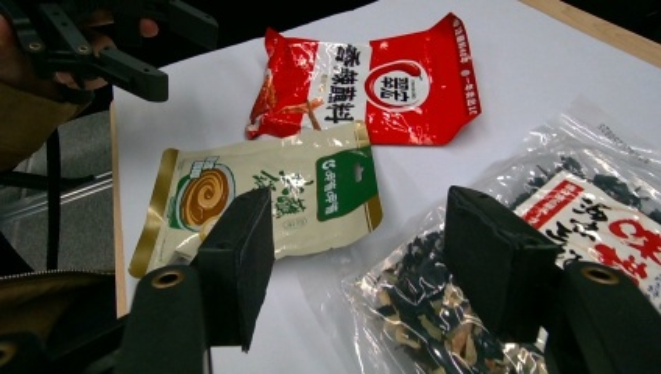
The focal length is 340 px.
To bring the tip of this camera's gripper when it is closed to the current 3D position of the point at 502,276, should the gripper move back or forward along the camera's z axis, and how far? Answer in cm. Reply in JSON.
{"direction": "back", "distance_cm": 4.1}

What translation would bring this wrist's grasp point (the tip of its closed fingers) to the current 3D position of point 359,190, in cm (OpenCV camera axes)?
(1.2, -0.4, 12.7)

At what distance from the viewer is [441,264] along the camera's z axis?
0.655 ft

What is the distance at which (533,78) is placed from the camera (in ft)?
1.096

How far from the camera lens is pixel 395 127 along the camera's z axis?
302 mm

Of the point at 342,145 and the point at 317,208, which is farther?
the point at 342,145

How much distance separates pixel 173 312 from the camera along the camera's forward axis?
56mm

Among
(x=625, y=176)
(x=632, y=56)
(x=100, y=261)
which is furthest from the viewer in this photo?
(x=100, y=261)

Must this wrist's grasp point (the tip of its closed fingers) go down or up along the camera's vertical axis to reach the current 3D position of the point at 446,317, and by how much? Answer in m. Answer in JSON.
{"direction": "down", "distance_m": 0.063}

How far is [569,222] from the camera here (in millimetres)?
212

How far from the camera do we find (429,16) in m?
0.430

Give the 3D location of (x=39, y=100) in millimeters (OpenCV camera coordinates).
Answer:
(-230, -69, 266)

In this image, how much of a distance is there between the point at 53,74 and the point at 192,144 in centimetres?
12.9

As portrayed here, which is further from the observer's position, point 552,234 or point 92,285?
point 92,285

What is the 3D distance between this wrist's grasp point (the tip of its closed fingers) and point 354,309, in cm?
11.3

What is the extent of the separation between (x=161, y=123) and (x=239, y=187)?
5.79 inches

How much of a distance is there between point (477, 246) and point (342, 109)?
0.255 metres

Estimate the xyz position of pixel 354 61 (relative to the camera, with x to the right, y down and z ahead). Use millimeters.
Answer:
(26, -135, 363)

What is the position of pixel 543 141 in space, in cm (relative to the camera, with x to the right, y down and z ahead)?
(17.0, -3.7, 26.9)

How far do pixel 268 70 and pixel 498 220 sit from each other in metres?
0.304

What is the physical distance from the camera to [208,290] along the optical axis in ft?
0.224

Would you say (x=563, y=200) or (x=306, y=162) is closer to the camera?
(x=563, y=200)

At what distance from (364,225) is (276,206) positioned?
7.8 cm

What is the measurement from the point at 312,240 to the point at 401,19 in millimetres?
341

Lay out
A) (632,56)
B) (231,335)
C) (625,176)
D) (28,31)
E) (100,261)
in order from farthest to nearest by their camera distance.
(100,261)
(632,56)
(625,176)
(28,31)
(231,335)

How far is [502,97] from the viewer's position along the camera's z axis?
0.322 metres

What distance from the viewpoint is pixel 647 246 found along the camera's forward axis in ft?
0.646
